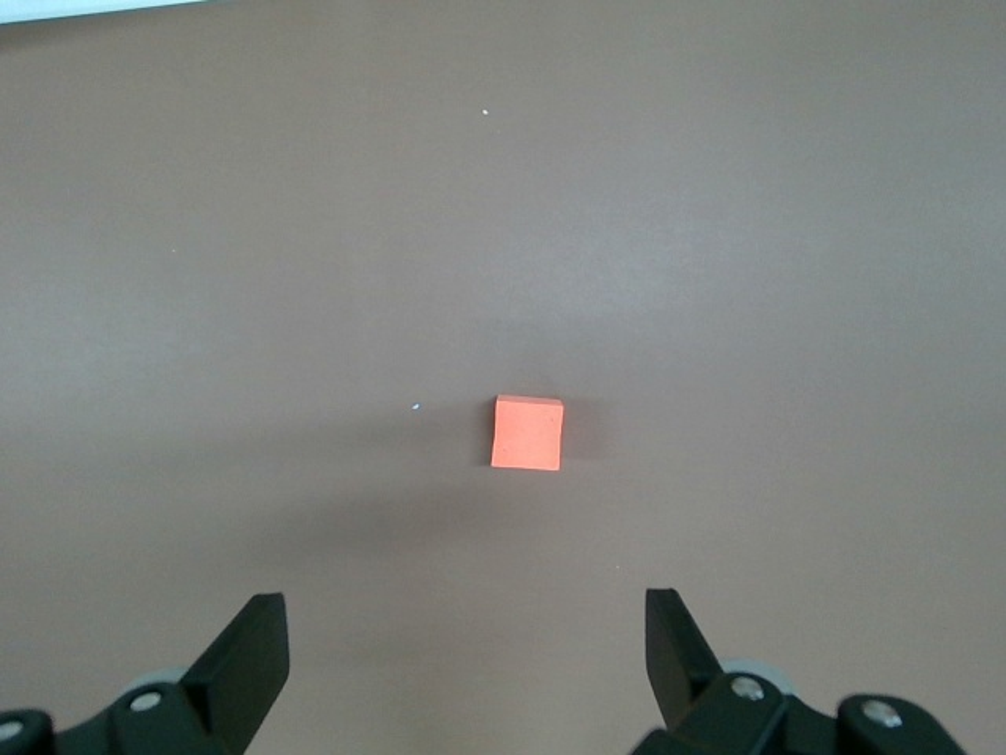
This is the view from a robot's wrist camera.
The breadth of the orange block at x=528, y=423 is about 5.9 cm.
